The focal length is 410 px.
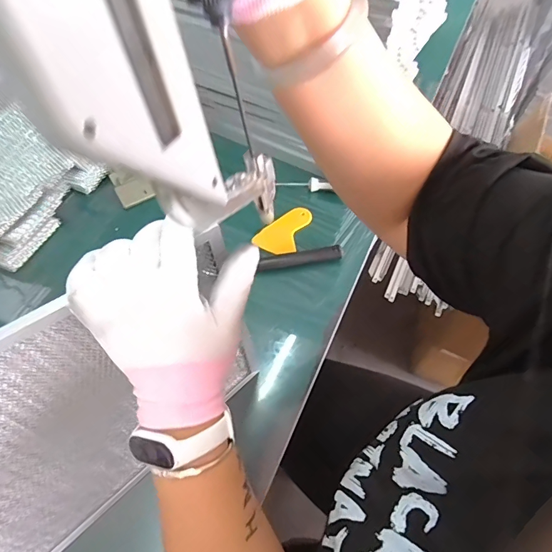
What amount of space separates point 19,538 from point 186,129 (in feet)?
1.380

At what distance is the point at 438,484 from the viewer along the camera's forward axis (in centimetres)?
26.9

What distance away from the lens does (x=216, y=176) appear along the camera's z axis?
0.200m

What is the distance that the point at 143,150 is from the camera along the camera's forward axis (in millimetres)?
156

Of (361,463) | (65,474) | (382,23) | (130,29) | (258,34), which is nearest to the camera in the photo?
(130,29)

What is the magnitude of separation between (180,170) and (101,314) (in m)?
0.130

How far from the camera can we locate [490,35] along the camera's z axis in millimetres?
1219

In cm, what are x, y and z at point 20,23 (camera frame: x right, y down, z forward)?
(-7.0, -6.9, 11.1)

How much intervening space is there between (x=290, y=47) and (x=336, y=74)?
0.033 m

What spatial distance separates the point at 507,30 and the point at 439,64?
16.74 inches

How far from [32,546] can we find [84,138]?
1.444 ft

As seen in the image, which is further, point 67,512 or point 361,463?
point 67,512

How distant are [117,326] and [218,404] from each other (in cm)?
8.9

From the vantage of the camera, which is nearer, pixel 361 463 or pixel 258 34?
pixel 258 34

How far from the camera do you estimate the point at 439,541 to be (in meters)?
0.255

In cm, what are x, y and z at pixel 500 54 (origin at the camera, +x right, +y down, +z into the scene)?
(65.7, -65.0, 118.9)

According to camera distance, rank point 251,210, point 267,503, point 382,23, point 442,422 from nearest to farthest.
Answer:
point 442,422, point 382,23, point 251,210, point 267,503

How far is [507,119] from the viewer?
1.032 m

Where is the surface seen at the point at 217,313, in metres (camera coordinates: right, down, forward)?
(-0.040, 0.026, 0.276)

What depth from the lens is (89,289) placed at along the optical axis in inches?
10.10

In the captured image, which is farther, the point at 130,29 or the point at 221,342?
the point at 221,342

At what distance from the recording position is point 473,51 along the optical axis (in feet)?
3.948

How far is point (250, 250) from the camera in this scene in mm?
268
